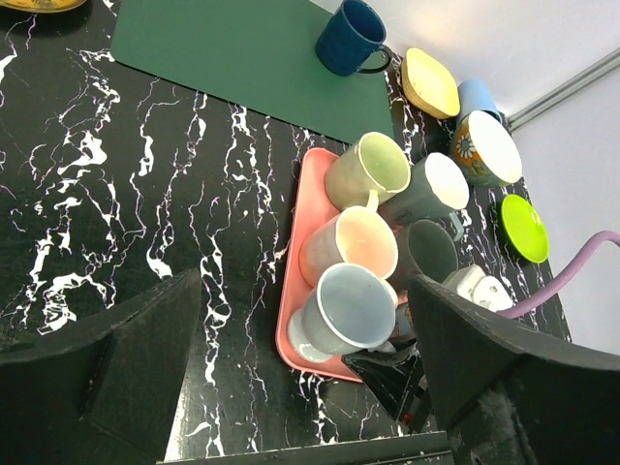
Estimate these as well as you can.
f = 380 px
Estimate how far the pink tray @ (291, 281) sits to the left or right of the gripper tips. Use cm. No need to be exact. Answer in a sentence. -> Seen from the wrist camera, the pink tray @ (291, 281) is offset from the fingertips by 2cm left.
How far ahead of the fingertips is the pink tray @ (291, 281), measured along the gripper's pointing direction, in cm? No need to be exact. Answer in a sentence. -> Measured along the approach axis, the fingertips are short of the pink tray @ (291, 281) by 17cm.
